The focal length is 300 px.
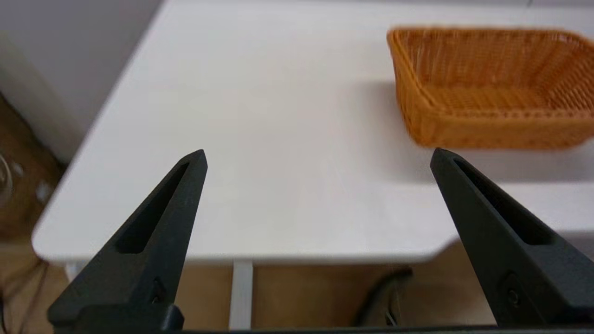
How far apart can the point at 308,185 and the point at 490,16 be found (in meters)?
0.643

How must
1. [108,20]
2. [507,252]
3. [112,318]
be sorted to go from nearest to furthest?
1. [112,318]
2. [507,252]
3. [108,20]

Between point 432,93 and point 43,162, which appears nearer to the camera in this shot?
point 432,93

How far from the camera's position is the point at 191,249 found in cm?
29.8

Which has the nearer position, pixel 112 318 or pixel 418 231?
pixel 112 318

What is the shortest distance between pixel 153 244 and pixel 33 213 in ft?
4.648

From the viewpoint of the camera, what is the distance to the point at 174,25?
55.2 centimetres

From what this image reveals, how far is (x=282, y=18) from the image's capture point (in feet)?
1.958

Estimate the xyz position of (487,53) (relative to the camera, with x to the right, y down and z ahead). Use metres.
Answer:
(0.278, -0.176, 0.443)

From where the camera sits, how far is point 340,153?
1.276 feet

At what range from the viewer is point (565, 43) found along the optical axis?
437 millimetres

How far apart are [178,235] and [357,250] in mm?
248

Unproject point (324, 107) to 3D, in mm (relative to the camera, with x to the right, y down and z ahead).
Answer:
(33, -93, 442)

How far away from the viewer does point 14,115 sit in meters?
0.994

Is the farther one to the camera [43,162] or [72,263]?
[43,162]

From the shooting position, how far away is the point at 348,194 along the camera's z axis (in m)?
0.351

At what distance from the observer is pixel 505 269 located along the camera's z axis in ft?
0.254

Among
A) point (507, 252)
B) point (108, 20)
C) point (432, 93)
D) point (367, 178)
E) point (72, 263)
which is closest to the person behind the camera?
point (507, 252)

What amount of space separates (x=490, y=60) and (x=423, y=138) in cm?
19.1

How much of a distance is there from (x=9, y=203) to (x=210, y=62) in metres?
1.033

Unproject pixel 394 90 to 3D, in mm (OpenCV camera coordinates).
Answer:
(149, -130, 480)

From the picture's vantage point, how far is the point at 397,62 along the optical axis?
390 millimetres

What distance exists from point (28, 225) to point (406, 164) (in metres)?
1.345
